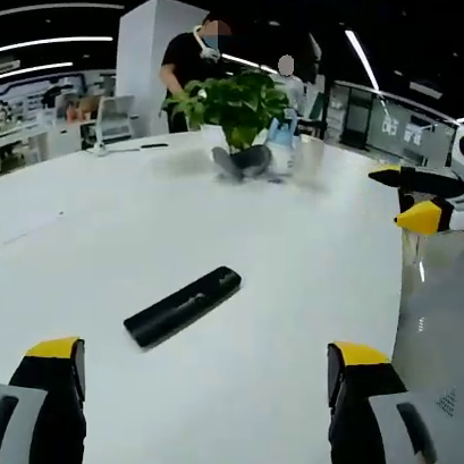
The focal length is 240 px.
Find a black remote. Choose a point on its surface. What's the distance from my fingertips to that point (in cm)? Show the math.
Where the fingertips would meet: pixel (206, 318), depth ≈ 12.4 cm
Black remote: pixel (183, 305), depth ≈ 24.9 cm
Forward = object depth - fingertip depth = 24.9 - 12.4 = 12.5 cm
Right of the fingertips ≈ -2.7 cm
Down from the fingertips ≈ 3.6 cm
Straight-line distance = sqrt(forward^2 + right^2 + down^2) = sqrt(12.5^2 + (-2.7)^2 + 3.6^2) = 13.3 cm
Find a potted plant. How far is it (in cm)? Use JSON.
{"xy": [234, 112], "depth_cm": 61.3}
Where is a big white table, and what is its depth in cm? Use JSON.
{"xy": [175, 227], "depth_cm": 41.1}
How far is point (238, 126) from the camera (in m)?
0.64
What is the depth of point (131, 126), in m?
2.46
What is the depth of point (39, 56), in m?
3.15
